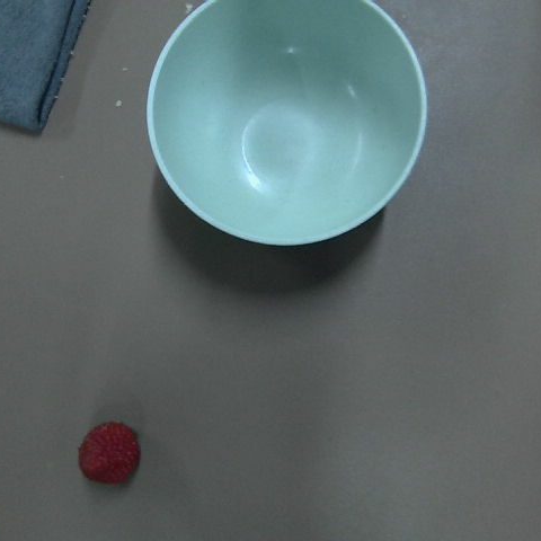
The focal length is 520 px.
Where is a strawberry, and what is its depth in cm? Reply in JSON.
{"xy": [109, 451], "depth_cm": 27.3}
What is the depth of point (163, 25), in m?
0.319
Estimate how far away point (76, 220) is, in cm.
31.1
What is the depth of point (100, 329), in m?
0.304
